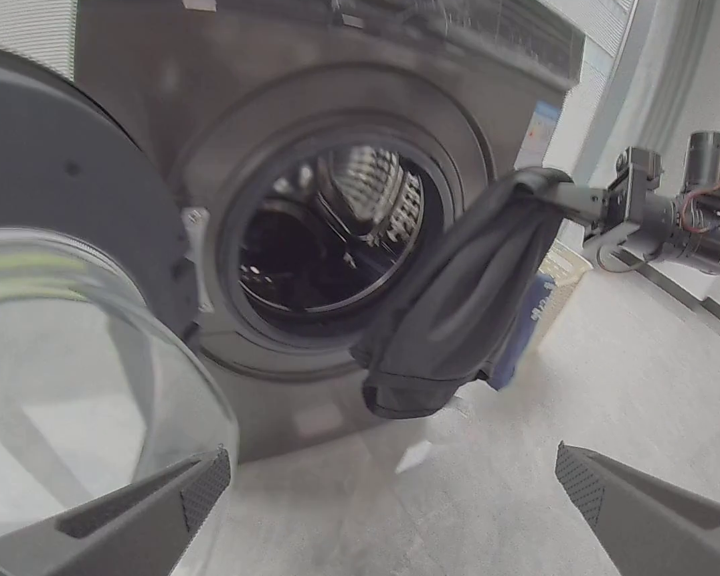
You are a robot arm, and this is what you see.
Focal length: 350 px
Of the two, point (682, 423) and point (230, 42), the one nearest the camera is point (230, 42).
Of the two, point (183, 29) and point (343, 490), the one nearest the camera is point (183, 29).
Of the two, point (232, 192) and point (207, 131), the one nearest the camera is point (207, 131).
The picture puts point (269, 318) at a depth of 50 centimeters.
Measured in 3D, the distance from point (183, 29) to point (232, 192) is 16 centimeters.
